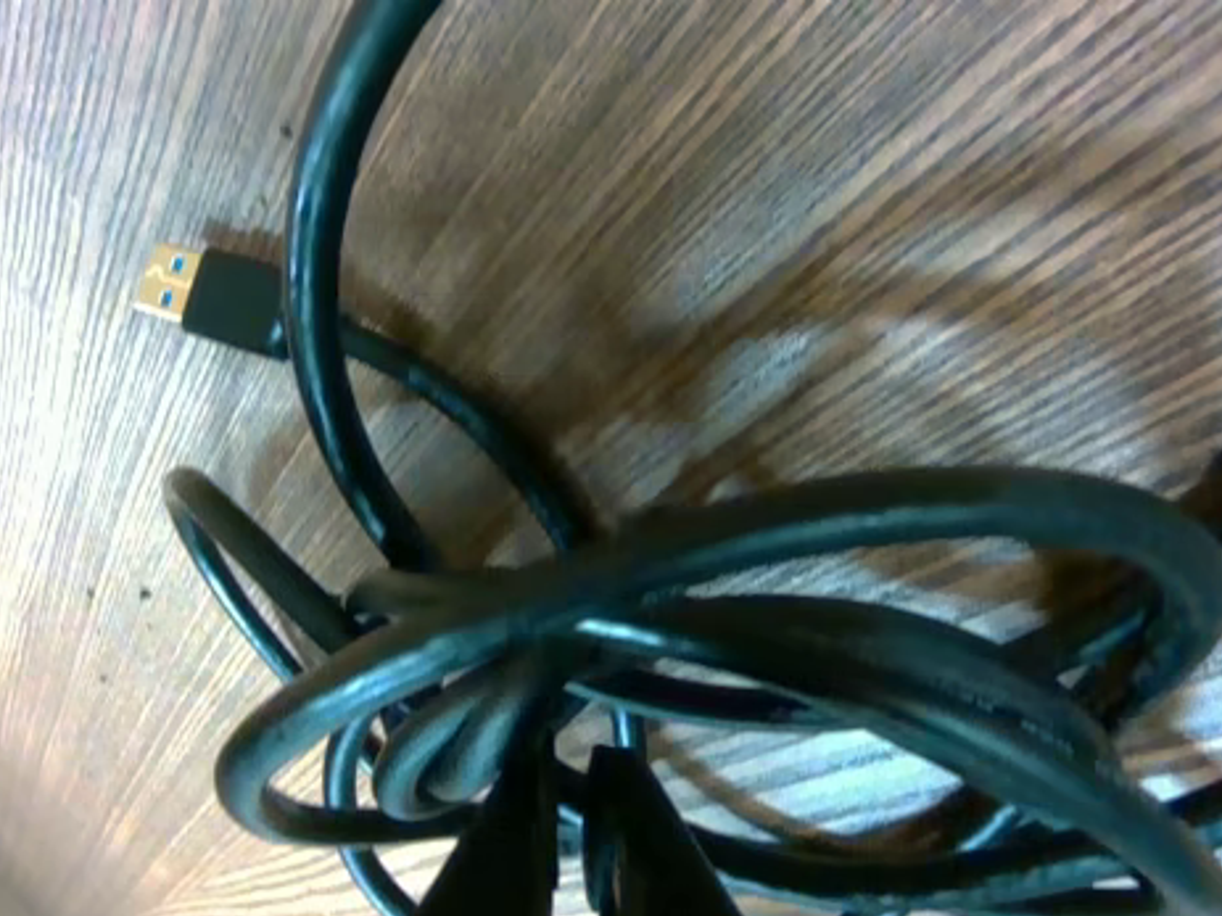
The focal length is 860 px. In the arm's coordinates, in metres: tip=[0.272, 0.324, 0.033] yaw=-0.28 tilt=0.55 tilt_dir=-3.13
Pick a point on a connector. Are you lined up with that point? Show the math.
Connector: pixel (209, 291)
Spot straight below the gripper: (727, 576)
Error right in the image ≈ -0.091 m
Error up in the image ≈ 0.028 m
Image right, in the arm's axes = (cos(yaw), sin(yaw)) = (cos(-0.28), sin(-0.28)) = (0.961, -0.276)
Image up, in the arm's axes = (-sin(yaw), cos(yaw)) = (0.276, 0.961)
Move = error right × image right + error up × image up = -0.091 × (0.961, -0.276) + 0.028 × (0.276, 0.961) = (-0.080, 0.052) m
New position = tip + move = (0.272, 0.324) + (-0.080, 0.052) = (0.192, 0.376) m
Distance to move = √((-0.080)² + 0.052²) = 0.095 m
Lined up (within 0.02 m)? 0.095 ≥ 0.02, so no
